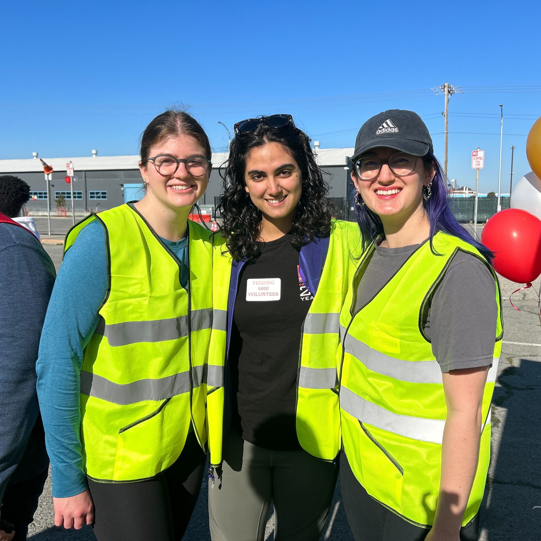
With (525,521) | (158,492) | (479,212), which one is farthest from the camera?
(479,212)

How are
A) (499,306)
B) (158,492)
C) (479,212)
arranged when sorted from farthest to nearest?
(479,212) > (158,492) > (499,306)

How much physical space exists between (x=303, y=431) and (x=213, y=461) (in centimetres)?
44

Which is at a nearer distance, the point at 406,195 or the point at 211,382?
the point at 406,195

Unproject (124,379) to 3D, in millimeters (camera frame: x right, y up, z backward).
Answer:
(-579, -430, -1836)

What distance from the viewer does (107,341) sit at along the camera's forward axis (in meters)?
1.83

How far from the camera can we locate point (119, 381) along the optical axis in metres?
1.83

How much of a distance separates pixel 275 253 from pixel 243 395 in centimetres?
71

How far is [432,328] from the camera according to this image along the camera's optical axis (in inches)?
62.0

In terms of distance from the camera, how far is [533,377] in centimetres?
549

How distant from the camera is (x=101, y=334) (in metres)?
1.84

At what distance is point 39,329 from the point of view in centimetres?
184

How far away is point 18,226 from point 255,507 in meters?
1.64

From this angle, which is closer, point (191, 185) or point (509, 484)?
point (191, 185)

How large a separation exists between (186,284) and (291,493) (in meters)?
1.10

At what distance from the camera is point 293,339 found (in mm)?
2139

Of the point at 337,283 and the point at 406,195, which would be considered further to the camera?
the point at 337,283

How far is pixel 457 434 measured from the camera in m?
1.53

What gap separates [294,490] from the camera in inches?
86.0

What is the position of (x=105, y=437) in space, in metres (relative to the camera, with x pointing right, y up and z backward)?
(-0.66, -0.67, -1.86)

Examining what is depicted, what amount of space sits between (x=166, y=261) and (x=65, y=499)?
1.02m

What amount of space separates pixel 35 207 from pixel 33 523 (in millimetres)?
54053

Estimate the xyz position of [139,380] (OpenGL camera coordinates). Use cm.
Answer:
(-53, -44, -187)
